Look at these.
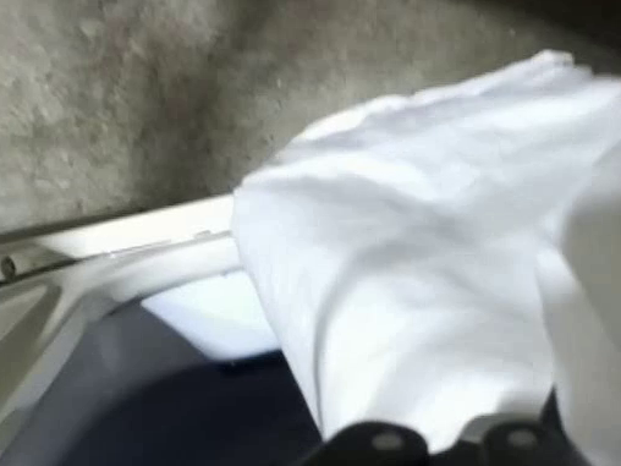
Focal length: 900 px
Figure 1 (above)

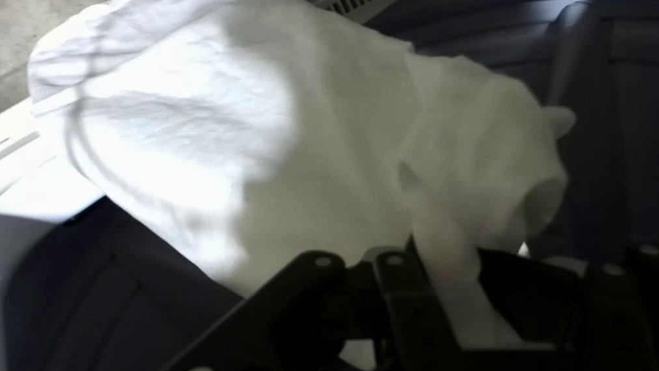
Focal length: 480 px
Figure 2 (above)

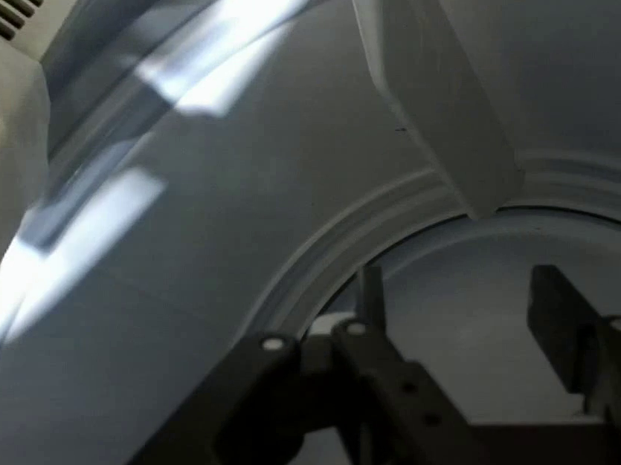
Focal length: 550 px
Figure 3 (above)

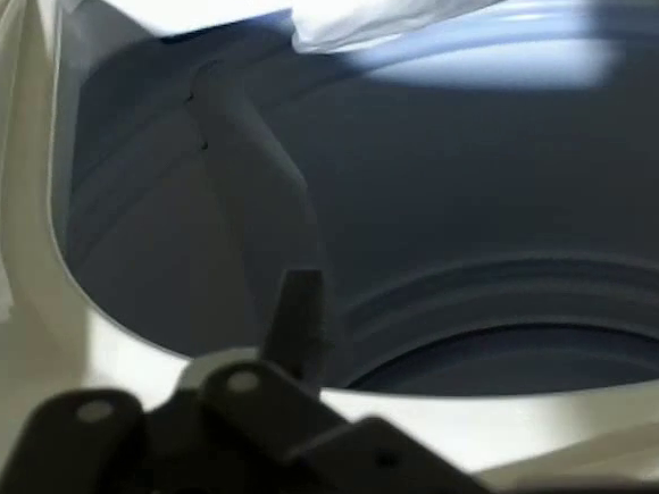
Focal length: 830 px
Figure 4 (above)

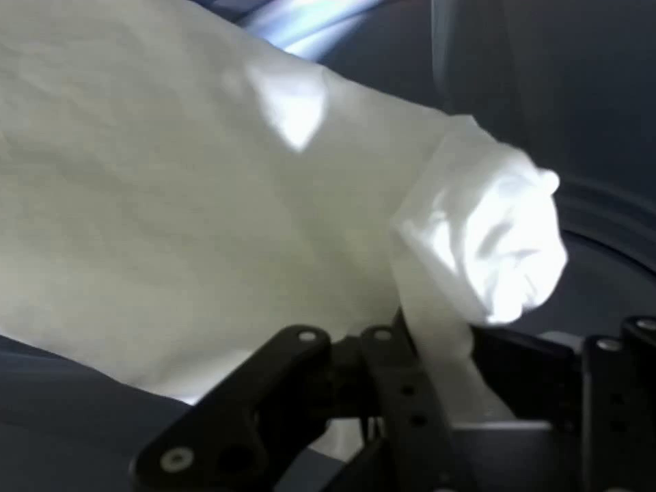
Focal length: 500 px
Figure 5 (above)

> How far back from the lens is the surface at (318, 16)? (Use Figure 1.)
roughly 0.896 meters
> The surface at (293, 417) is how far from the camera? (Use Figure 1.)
roughly 0.597 meters
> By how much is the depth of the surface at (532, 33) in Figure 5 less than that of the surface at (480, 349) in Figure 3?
0.236 meters
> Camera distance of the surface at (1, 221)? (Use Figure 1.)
roughly 0.948 meters
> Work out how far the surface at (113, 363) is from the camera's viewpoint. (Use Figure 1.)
roughly 0.454 meters
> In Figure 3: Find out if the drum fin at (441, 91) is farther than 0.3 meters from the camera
yes
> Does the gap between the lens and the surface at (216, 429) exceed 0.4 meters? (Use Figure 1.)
yes
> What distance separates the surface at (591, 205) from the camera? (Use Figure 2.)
roughly 0.573 meters
